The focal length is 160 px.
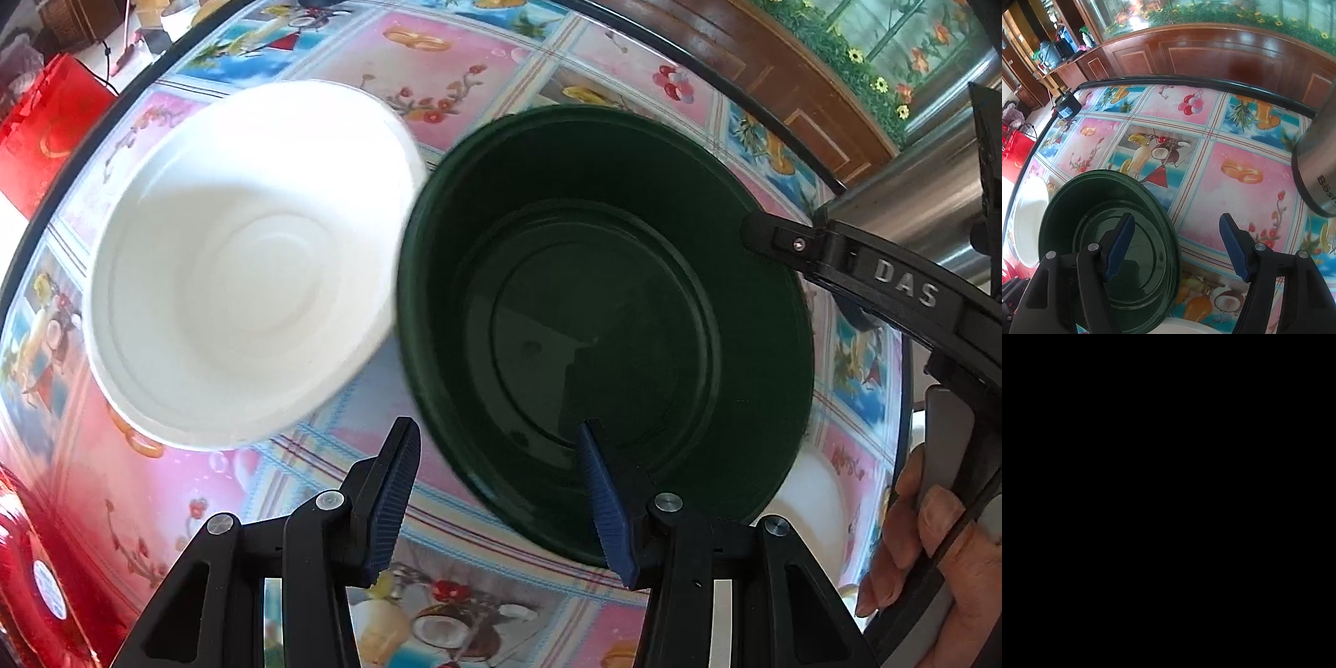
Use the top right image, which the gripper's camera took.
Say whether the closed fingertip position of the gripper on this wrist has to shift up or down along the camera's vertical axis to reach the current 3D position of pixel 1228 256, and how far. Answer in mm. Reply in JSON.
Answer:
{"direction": "down", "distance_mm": 51}

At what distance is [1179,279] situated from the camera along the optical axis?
0.093 m

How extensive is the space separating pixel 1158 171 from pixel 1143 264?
0.381 feet

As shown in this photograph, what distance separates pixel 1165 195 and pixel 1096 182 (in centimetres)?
8.1

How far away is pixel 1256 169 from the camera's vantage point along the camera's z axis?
0.171 metres

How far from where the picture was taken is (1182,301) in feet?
0.409

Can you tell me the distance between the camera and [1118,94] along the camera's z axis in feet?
1.014

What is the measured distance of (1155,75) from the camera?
11.94 inches

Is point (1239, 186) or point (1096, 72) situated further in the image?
point (1096, 72)

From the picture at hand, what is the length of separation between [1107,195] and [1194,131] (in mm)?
142

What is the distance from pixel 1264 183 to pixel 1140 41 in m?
1.081

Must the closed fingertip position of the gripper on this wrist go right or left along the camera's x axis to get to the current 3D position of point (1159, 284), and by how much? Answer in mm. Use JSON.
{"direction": "left", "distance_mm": 19}

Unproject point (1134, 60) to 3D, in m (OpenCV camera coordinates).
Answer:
(-0.258, -0.776, 0.945)

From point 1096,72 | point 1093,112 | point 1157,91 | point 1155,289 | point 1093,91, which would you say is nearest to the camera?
point 1155,289

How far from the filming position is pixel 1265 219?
0.143 metres

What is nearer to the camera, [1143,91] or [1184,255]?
[1184,255]

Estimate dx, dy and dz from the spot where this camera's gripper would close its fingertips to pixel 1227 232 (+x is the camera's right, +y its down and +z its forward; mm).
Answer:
(30, 0, -37)

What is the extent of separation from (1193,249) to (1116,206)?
0.106 m

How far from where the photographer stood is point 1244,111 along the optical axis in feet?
0.690

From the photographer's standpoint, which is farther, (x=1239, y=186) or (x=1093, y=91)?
(x=1093, y=91)

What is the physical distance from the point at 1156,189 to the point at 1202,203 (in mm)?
58

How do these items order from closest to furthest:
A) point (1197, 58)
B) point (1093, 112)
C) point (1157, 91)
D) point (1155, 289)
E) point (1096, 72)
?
point (1155, 289), point (1157, 91), point (1093, 112), point (1197, 58), point (1096, 72)

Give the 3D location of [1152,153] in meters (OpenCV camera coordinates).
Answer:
(-0.023, -0.019, 0.218)

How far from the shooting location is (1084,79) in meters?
1.070

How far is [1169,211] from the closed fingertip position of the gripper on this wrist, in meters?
0.050

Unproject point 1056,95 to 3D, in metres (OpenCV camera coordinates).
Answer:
(-1.545, -0.984, 1.593)

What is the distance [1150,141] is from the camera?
22.7 cm
